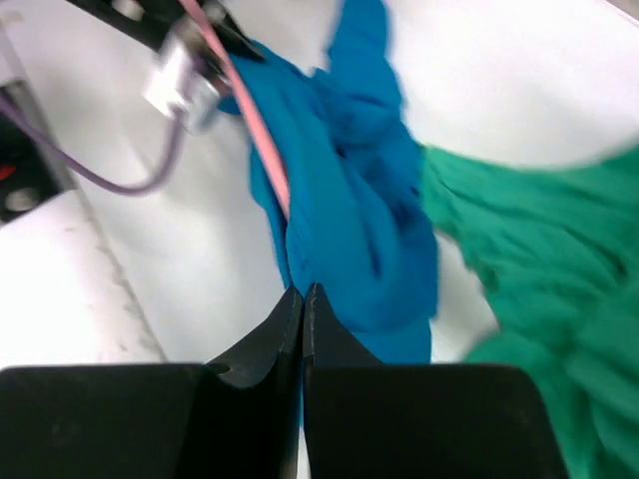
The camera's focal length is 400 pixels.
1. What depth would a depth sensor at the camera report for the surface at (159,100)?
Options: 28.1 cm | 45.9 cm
28.1 cm
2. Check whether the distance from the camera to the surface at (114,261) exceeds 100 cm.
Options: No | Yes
No
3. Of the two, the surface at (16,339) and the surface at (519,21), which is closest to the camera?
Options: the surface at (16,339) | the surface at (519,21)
the surface at (16,339)
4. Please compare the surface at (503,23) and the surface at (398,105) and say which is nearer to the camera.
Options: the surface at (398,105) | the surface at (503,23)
the surface at (398,105)
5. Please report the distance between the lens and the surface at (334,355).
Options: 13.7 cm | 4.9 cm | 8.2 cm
8.2 cm
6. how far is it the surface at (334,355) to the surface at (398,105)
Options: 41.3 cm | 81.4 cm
41.3 cm
